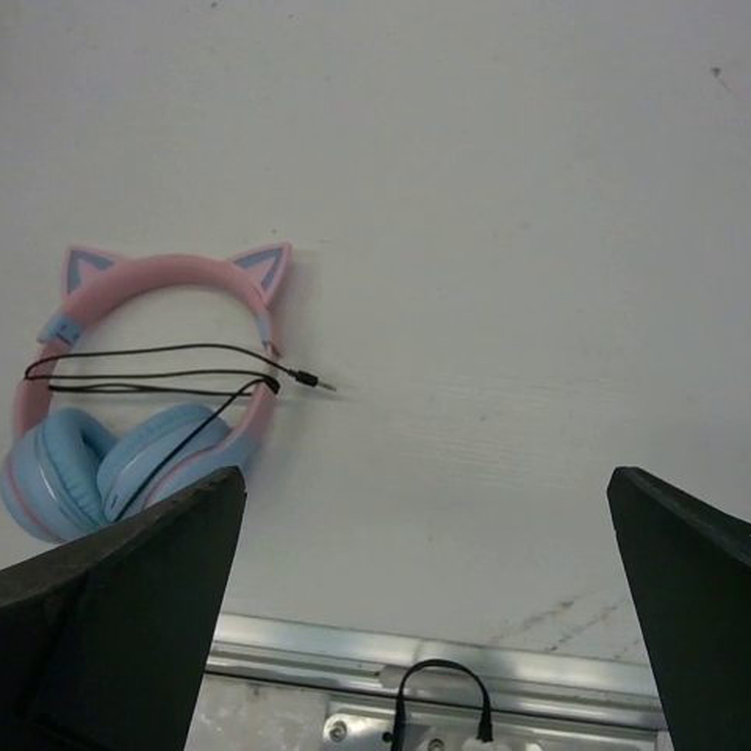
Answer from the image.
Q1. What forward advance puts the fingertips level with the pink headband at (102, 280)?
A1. ~10.7 inches

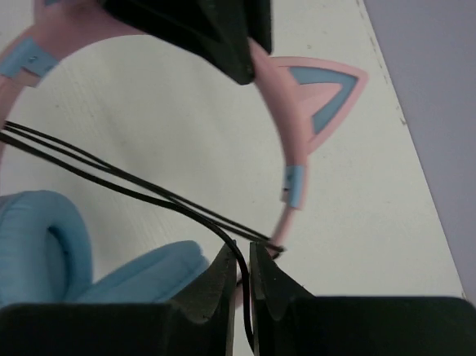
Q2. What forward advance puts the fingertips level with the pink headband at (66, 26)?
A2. ~3.2 inches

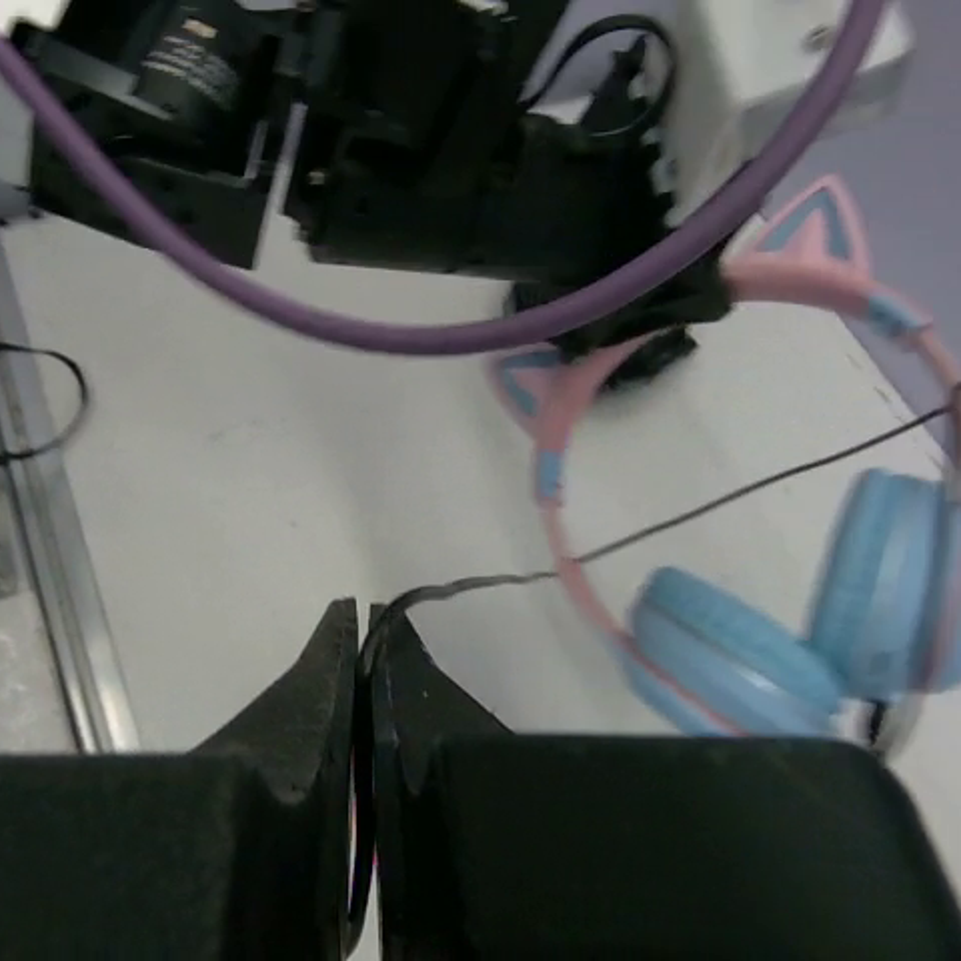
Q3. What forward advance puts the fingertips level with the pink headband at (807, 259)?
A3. ~8.4 inches

